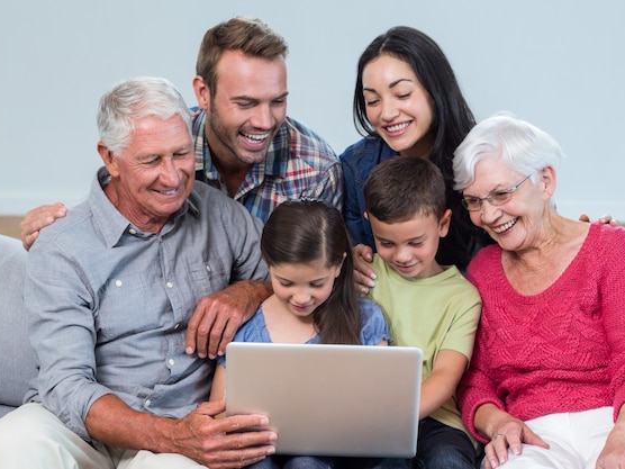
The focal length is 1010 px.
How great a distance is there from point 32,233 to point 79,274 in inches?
7.8

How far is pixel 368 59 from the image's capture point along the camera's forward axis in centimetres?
270

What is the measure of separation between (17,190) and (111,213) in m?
3.09

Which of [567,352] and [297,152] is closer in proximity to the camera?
[567,352]

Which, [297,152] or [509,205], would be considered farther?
[297,152]

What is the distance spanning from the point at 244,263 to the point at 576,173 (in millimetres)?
3129

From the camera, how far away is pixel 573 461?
2123mm

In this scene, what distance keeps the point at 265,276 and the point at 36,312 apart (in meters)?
0.58

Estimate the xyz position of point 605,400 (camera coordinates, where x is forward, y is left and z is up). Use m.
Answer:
(2.22, -0.64, -0.37)

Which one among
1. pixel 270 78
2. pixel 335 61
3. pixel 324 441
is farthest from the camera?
pixel 335 61

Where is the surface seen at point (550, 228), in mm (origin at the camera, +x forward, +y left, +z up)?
(2340, -550, 13)

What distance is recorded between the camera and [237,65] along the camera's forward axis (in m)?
2.68

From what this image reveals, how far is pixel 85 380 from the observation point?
85.3 inches

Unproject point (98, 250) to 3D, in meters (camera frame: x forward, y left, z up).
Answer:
(2.29, 0.48, -0.04)

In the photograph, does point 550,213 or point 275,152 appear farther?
point 275,152

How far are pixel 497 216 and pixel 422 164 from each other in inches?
9.6

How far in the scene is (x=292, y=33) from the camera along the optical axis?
4938 mm

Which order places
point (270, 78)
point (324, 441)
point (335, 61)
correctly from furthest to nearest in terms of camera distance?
point (335, 61) → point (270, 78) → point (324, 441)

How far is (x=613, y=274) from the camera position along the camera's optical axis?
87.8 inches

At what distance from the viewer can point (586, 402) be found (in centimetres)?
222

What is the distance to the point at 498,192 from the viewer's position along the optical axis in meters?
2.27

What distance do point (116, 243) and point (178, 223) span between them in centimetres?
18

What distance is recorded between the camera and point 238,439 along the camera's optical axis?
2042 millimetres
